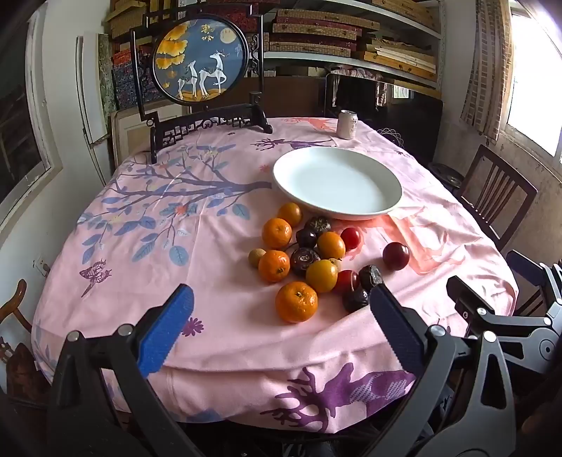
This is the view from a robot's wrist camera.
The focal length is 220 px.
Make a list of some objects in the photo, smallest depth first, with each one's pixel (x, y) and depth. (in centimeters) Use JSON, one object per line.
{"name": "yellow round fruit", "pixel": [322, 275], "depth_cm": 22.5}
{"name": "red tomato", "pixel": [347, 280], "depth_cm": 23.2}
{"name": "red tomato", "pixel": [396, 256], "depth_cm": 25.5}
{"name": "yellow round fruit", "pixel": [330, 244], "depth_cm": 27.1}
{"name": "red tomato", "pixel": [351, 236], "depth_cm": 28.7}
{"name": "yellow round fruit", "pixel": [290, 212], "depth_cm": 31.6}
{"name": "white plate", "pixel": [335, 182], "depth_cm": 42.3}
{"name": "round decorative table screen", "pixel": [199, 59], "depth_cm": 46.2}
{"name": "white can", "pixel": [346, 126], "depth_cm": 61.6}
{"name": "black television", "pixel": [410, 118], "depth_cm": 120.3}

